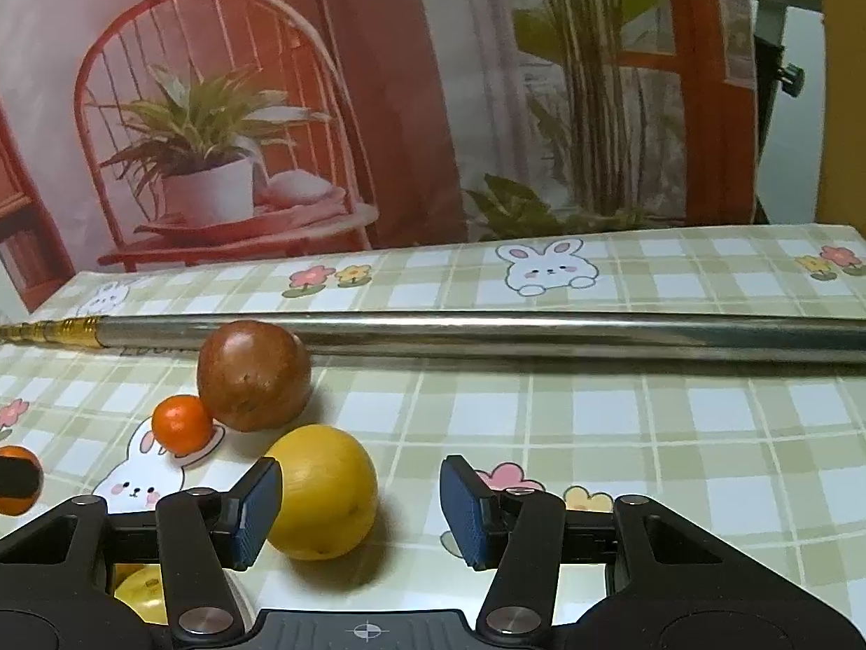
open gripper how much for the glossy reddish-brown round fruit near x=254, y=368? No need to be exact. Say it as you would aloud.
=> sixty-three millimetres
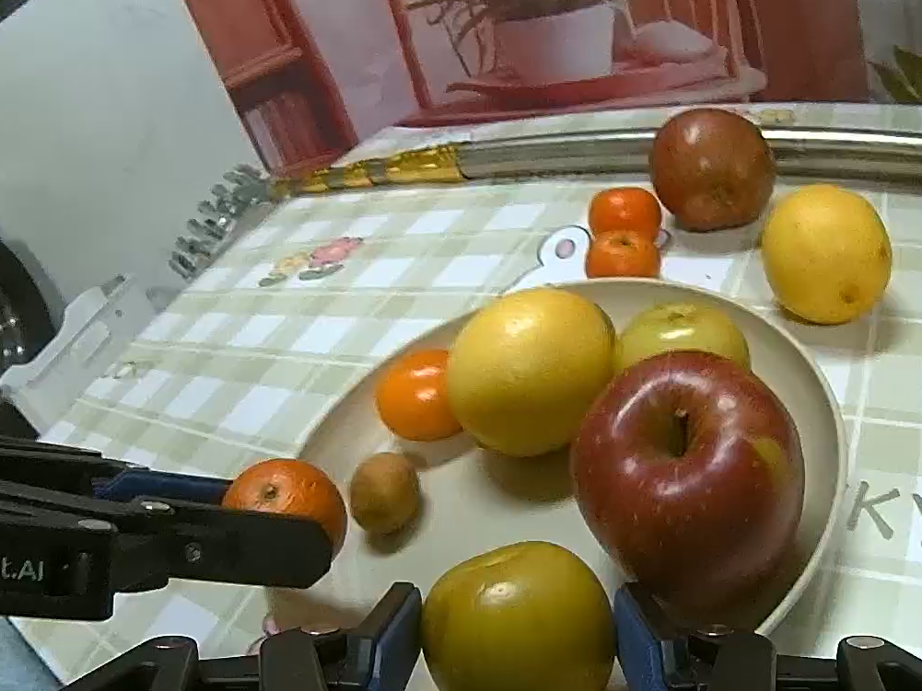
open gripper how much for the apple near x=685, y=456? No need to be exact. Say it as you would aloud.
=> sixty millimetres
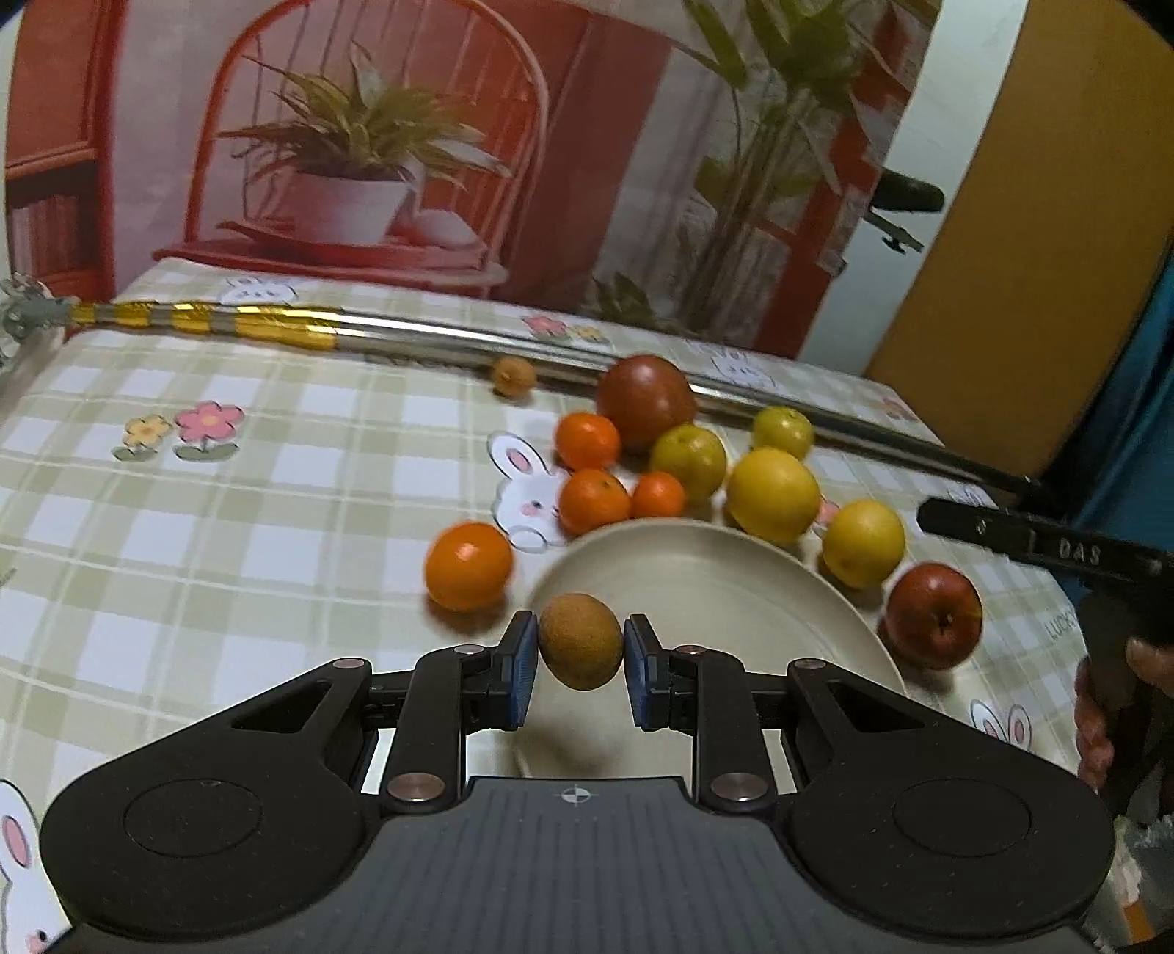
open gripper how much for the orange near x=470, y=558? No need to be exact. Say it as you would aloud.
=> thirty-six millimetres
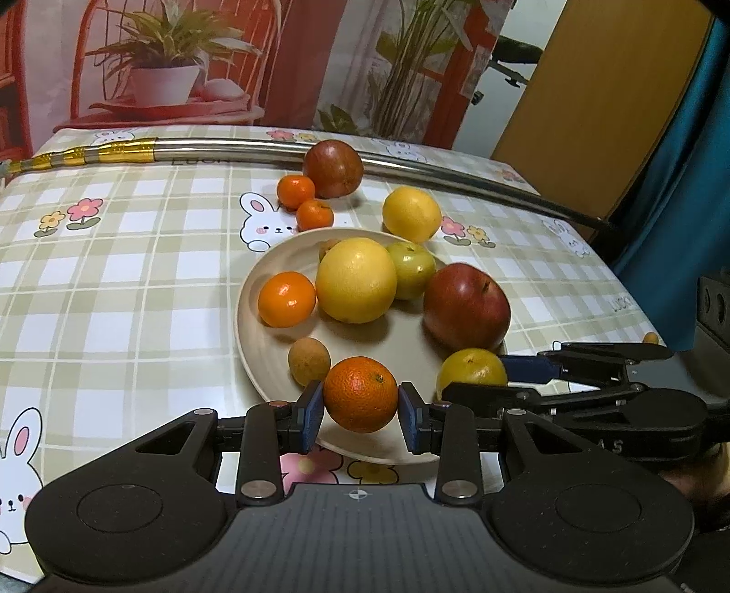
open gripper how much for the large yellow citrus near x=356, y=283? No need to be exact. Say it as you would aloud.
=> fifty-five millimetres
